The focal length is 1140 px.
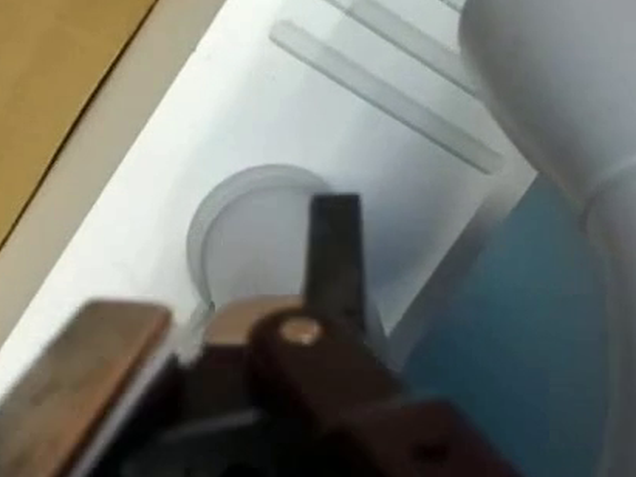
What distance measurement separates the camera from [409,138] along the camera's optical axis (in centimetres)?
34.2

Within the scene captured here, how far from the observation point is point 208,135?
12.86 inches

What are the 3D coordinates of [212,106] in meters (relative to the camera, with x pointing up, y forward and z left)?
(0.038, 0.323, 0.030)

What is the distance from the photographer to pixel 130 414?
11.0 cm

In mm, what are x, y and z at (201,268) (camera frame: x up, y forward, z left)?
(-8, 333, 33)

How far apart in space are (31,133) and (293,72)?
0.439 feet

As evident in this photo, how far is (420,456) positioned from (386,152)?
25.1cm

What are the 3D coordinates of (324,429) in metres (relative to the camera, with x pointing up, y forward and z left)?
(-0.017, 0.102, -0.001)

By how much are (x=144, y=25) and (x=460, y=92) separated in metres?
0.127

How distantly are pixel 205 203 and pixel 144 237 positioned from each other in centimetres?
2.1

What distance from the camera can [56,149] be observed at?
421mm

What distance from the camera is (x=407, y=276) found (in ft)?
1.185

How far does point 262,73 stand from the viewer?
1.057 ft

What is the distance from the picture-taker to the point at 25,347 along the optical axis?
13.57 inches

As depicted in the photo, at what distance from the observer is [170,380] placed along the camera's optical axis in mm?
118

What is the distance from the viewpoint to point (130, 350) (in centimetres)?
11.7
